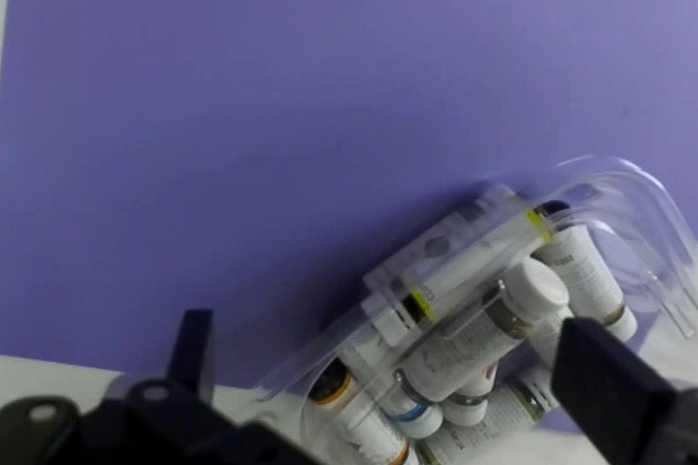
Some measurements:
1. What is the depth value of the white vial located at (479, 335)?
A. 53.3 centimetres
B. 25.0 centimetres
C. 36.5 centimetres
B. 25.0 centimetres
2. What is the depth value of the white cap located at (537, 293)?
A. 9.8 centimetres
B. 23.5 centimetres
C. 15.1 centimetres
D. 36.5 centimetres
B. 23.5 centimetres
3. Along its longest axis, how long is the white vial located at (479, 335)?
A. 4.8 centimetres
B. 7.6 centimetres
B. 7.6 centimetres
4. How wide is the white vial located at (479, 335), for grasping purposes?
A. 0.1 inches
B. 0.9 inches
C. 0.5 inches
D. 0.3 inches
B. 0.9 inches
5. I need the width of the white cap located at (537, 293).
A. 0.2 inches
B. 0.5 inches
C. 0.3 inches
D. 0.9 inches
D. 0.9 inches
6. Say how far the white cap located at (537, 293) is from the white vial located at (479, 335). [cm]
2.8 centimetres
